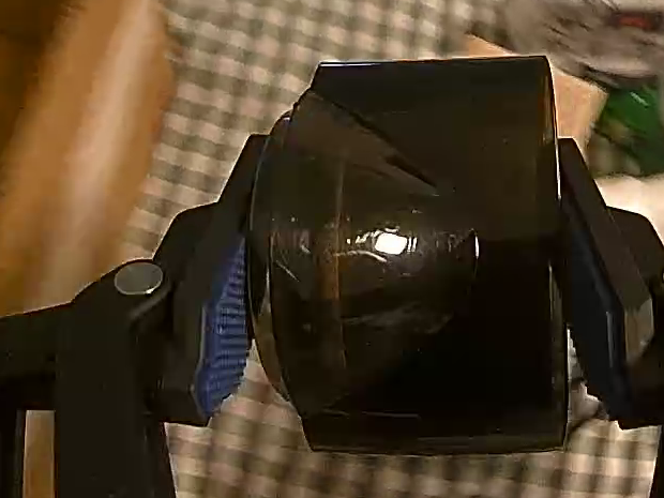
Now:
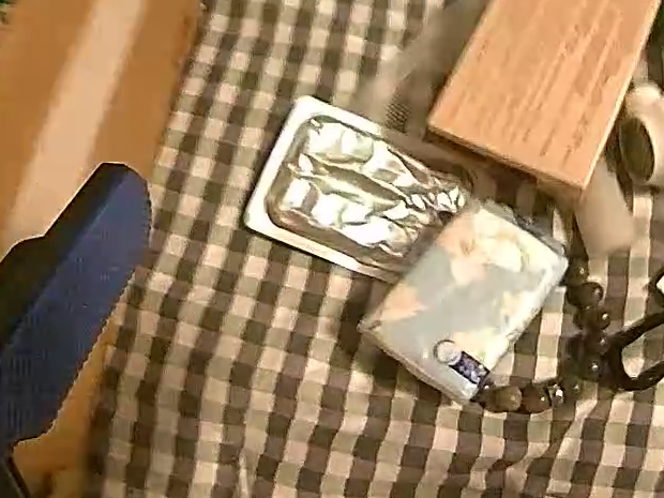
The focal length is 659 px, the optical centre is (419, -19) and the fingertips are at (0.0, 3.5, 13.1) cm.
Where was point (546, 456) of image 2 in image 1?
[478, 494]
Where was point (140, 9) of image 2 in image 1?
[127, 101]
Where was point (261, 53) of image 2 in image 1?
[229, 125]
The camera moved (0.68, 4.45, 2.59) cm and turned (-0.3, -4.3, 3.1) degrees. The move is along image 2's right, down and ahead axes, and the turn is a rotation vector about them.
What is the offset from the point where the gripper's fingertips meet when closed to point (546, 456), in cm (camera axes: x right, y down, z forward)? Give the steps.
In image 1: (478, 494)
Lens distortion: too large to triangulate
Depth by eye ≈ 20.2 cm
Right of the camera ≈ 4.9 cm
Down from the camera ≈ 18.4 cm
From the fingertips = (right, down, depth) - fingertips = (4.9, 18.4, 20.2) - (0.0, 3.5, 13.1) = (4.9, 14.9, 7.1) cm
If I closed now, would that point be between the fingertips? no
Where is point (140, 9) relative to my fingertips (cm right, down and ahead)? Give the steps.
In image 1: (127, 101)
Lens distortion: too large to triangulate
Depth by eye ≈ 24.1 cm
Right of the camera ≈ -10.9 cm
Down from the camera ≈ 1.1 cm
From the fingertips = (right, down, depth) - fingertips = (-10.9, 1.1, 24.1) - (0.0, 3.5, 13.1) = (-10.9, -2.4, 11.0) cm
If I closed now, would that point be between the fingertips? no
